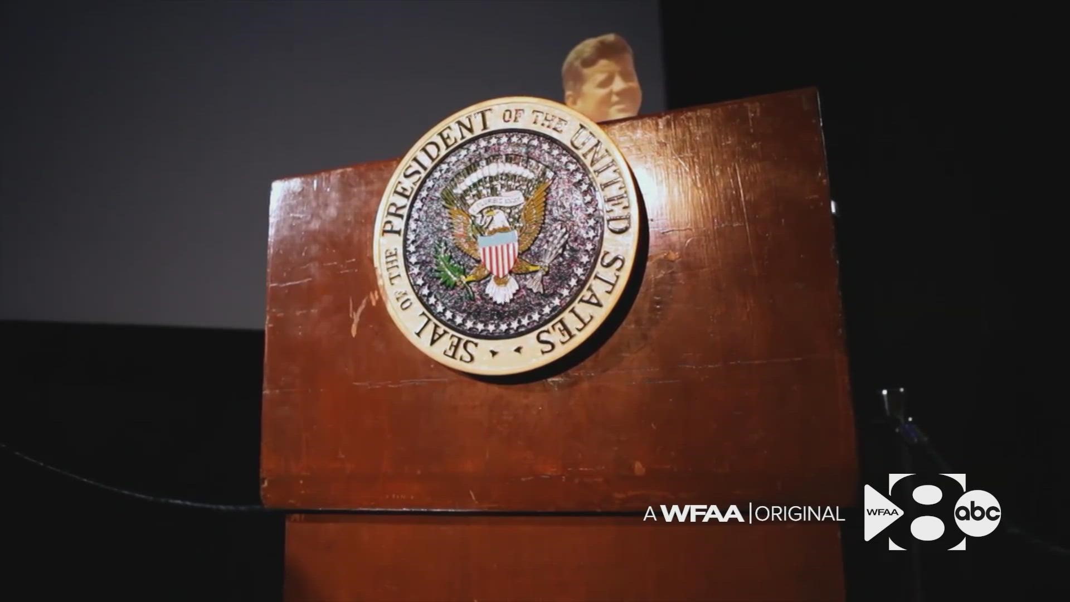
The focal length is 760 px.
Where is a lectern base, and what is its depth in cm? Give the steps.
Pixel: (559, 558)
Endpoints: (289, 558), (841, 562)
Size in pixels = √((841 − 289)² + (562 − 558)²) = 552 px
Physical size ≈ 68.5 cm
Depth = focal length × physical size / size in pixels = 760 × 68.5 / 552 = 94.3 cm
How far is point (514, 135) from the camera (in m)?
1.00
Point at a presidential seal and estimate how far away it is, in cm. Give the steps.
Pixel: (506, 234)
Endpoints: (431, 357), (581, 115)
Size in pixels = √((581 − 431)² + (357 − 115)²) = 285 px
Physical size ≈ 37.0 cm
Depth = focal length × physical size / size in pixels = 760 × 37.0 / 285 = 98.7 cm
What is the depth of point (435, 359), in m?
0.99
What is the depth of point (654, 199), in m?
0.95
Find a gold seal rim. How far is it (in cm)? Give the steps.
Pixel: (588, 282)
Endpoints: (410, 341), (611, 136)
Size in pixels = √((611 − 410)² + (341 − 136)²) = 287 px
Physical size ≈ 35.9 cm
Depth = focal length × physical size / size in pixels = 760 × 35.9 / 287 = 95.1 cm
